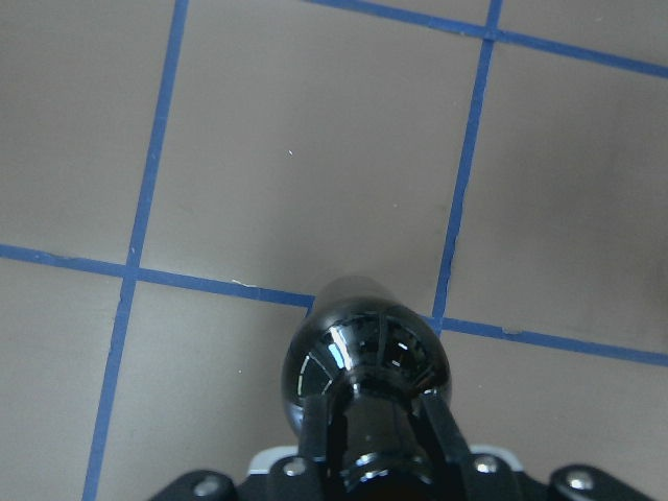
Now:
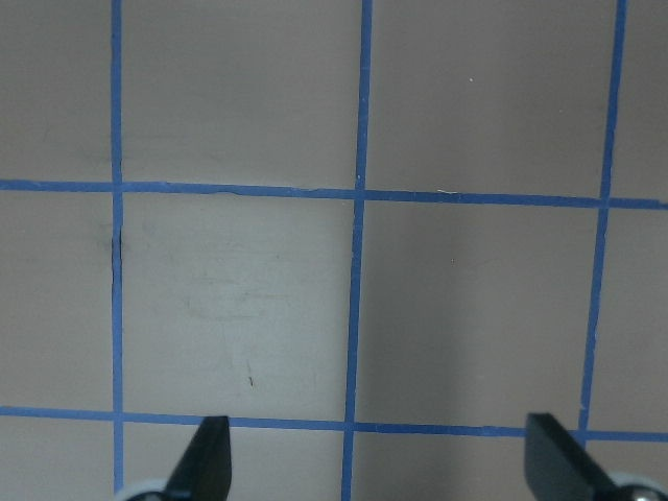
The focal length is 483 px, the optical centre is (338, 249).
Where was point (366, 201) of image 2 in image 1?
[139, 282]
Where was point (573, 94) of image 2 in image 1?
[411, 186]
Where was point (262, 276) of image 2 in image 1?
out of view
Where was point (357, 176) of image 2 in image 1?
[131, 249]
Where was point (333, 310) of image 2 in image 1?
[76, 419]
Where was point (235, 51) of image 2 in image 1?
out of view
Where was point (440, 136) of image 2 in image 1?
[244, 213]
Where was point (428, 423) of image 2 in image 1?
out of view
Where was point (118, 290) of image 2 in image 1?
out of view
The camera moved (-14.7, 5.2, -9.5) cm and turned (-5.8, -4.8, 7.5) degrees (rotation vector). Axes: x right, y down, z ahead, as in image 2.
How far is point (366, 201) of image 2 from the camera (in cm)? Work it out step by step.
Match in image 1: (139, 282)
Lens distortion: small
With the camera's turn undone = (139, 282) rotated by (5.8, 4.8, -7.5) degrees = (188, 255)
Disparity in x = 188 - 366 = -178 px
Pixels from centre = 188 - 338 = -150 px
Depth = (focal length · move right - pixels from centre · move ahead) / disparity = (483 · (-14.7) - (-150) · (-9.5)) / (-178) = (-7100.1 - 1425) / (-178) = -8525.1 / (-178) = 47.9 cm
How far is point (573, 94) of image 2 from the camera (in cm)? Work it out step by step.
Match in image 1: (411, 186)
Lens distortion: small
With the camera's turn undone = (411, 186) rotated by (5.8, 4.8, -7.5) degrees = (442, 122)
Disparity in x = 442 - 573 = -131 px
Pixels from centre = 442 - 338 = 104 px
Depth = (focal length · move right - pixels from centre · move ahead) / disparity = (483 · (-14.7) - 104 · (-9.5)) / (-131) = (-7100.1 - (-988)) / (-131) = -6112.1 / (-131) = 46.7 cm
